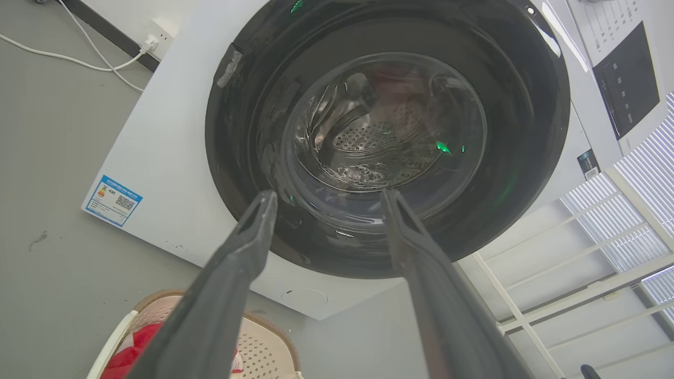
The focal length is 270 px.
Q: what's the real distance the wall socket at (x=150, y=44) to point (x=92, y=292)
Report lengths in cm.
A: 82.9 cm.
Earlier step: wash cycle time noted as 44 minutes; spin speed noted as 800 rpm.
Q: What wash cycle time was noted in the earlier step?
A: The wash cycle time noted was 44 minutes.
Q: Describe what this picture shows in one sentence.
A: A gripper is held in front of a white front-loading washing machine with a dark round door, with a basket holding something red nearby on a grey floor.
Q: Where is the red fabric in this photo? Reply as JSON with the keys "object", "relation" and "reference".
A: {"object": "red fabric", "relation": "in", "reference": "basket"}
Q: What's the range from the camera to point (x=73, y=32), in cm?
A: 76.2 cm.
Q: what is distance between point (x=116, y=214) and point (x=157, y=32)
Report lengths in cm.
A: 71.0 cm.
